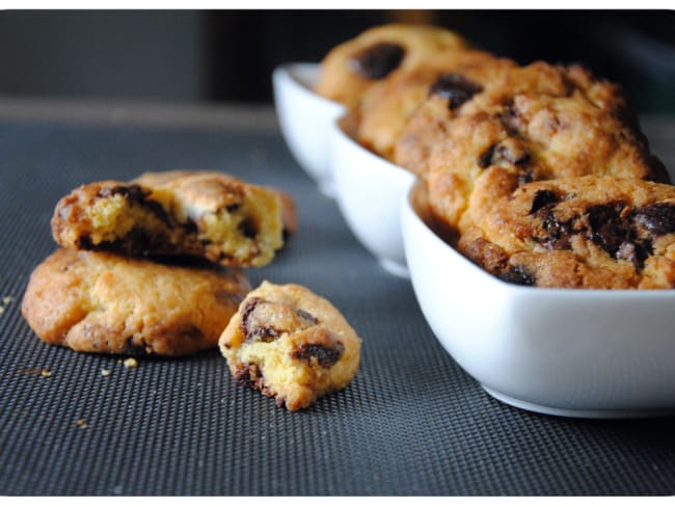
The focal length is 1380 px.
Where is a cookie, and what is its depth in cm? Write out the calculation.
Location: (531, 137)
Opposite edges: (421, 152), (635, 118)
Size in pixels = sqrt((635 - 421)^2 + (152 - 118)^2) = 217 px
Actual size ≈ 6.4 cm
Distance from the camera = focal length * actual size / size in pixels = 1380 * 6.4 / 217 = 40.7 cm
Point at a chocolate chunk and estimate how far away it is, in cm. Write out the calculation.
Location: (377, 60)
Opposite edges: (351, 68), (404, 51)
Size in pixels = sqrt((404 - 351)^2 + (68 - 51)^2) = 56 px
Actual size ≈ 2.1 cm
Distance from the camera = focal length * actual size / size in pixels = 1380 * 2.1 / 56 = 51.8 cm
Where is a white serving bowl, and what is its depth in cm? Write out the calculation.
Location: (370, 195)
Opposite edges: (341, 118), (405, 276)
Size in pixels = sqrt((405 - 341)^2 + (276 - 118)^2) = 170 px
Actual size ≈ 5.6 cm
Distance from the camera = focal length * actual size / size in pixels = 1380 * 5.6 / 170 = 45.5 cm
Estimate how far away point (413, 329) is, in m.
0.430
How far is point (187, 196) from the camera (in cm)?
41.7
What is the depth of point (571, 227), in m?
0.367
